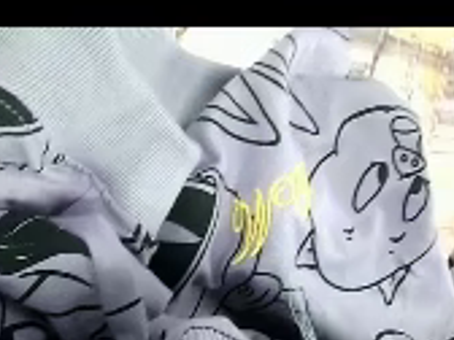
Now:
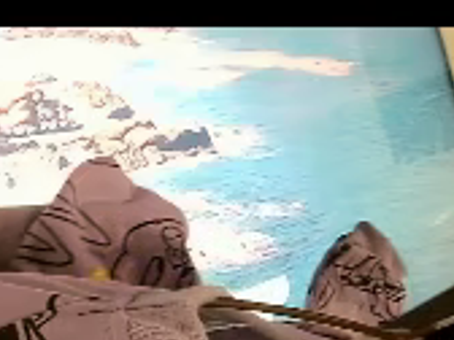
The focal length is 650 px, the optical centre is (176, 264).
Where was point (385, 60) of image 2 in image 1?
out of view
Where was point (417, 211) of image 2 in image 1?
out of view
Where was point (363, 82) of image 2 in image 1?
out of view
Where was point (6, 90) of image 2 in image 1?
out of view
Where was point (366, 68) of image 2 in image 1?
out of view
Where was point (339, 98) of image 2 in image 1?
out of view
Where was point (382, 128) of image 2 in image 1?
out of view
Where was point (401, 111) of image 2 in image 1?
out of view
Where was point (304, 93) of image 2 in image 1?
out of view
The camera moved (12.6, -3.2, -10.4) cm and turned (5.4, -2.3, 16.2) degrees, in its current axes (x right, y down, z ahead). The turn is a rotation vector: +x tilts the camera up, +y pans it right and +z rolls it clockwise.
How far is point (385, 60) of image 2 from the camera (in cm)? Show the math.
Match in image 1: out of view, so can't triangulate
Estimated depth ~ 82.2 cm
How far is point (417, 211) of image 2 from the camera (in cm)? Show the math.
Match in image 1: out of view, so can't triangulate
Estimated depth ~ 81.6 cm
